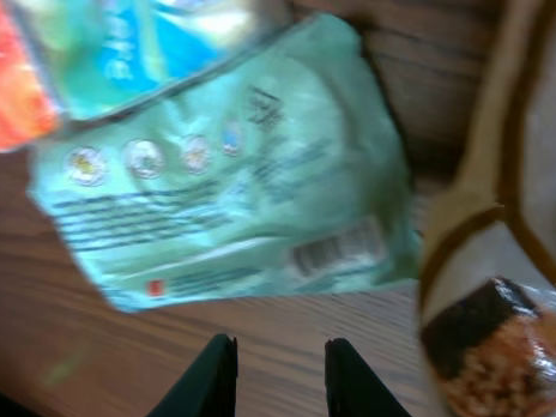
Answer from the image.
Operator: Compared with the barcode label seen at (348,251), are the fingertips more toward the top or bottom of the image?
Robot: bottom
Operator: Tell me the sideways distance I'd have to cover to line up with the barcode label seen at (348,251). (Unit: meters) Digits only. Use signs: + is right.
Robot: 0.017
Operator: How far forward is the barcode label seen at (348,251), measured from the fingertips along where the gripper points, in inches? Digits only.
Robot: 1.0
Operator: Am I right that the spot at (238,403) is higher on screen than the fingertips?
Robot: no
